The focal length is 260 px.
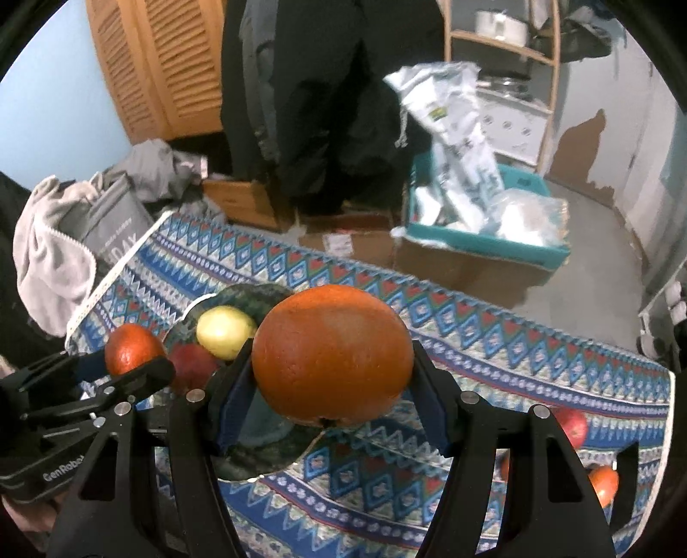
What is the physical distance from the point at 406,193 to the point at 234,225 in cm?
73.5

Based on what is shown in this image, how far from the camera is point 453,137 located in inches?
15.93

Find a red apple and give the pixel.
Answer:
(573, 425)

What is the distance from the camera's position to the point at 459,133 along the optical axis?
1.447ft

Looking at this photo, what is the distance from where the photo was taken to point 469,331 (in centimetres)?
28.6

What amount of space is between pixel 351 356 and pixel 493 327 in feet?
0.928

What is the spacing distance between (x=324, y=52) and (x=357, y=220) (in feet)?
1.615

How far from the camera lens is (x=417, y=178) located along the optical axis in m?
0.547

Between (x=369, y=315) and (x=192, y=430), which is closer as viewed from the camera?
(x=192, y=430)

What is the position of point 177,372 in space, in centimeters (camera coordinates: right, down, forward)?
(-17.3, 10.6, 24.8)

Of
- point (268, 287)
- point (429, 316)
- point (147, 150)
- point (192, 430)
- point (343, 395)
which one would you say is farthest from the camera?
point (147, 150)

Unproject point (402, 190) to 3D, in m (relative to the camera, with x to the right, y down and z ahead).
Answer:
(0.171, -0.210, 0.602)

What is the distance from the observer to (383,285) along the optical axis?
344mm

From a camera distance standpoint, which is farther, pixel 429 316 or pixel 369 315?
pixel 429 316

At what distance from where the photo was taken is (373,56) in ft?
1.233

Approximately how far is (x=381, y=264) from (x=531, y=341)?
49.4cm

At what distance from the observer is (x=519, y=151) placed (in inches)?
19.83

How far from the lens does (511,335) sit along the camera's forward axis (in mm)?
272
